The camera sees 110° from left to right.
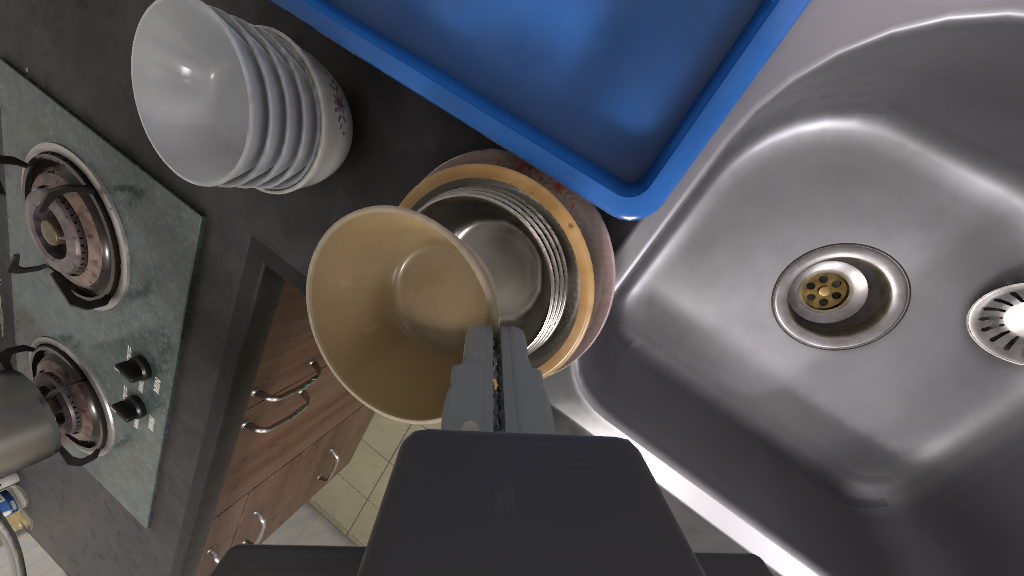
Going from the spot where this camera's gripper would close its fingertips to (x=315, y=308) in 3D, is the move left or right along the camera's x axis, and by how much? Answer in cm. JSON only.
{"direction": "left", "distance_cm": 9.8}

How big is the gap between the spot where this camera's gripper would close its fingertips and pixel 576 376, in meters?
0.188

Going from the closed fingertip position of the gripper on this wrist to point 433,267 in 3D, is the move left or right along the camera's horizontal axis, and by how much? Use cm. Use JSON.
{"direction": "left", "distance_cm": 3.9}

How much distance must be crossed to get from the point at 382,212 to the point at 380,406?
0.339 ft

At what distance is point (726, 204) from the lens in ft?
1.308

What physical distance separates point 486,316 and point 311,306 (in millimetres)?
94

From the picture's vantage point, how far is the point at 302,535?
181.3 centimetres

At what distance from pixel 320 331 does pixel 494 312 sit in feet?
0.351

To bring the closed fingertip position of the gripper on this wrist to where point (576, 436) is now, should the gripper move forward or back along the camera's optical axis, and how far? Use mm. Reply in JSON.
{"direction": "back", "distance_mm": 118}

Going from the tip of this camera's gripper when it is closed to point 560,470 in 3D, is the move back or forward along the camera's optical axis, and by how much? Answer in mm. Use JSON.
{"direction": "back", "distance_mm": 124}

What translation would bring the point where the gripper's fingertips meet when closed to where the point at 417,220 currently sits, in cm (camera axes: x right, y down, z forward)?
(-3.6, -5.6, 0.2)

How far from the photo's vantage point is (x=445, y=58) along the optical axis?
30.3 centimetres

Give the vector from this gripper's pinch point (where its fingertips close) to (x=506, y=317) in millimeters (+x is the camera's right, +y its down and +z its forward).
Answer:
(3, -1, 131)

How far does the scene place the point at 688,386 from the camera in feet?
1.454

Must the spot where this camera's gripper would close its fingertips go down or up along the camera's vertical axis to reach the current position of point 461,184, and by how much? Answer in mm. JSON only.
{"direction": "up", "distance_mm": 98}

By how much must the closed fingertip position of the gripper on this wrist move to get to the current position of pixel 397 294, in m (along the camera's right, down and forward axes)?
(-0.064, -0.021, 0.064)

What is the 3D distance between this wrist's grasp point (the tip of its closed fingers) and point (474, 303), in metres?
0.052

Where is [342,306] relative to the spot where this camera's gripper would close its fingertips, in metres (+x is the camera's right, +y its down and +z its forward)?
(-0.089, -0.014, 0.042)

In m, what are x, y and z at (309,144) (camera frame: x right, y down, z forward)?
(-0.159, -0.113, 0.287)

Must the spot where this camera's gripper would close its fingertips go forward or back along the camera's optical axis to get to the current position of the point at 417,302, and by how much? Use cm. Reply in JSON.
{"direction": "forward", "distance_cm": 6.1}
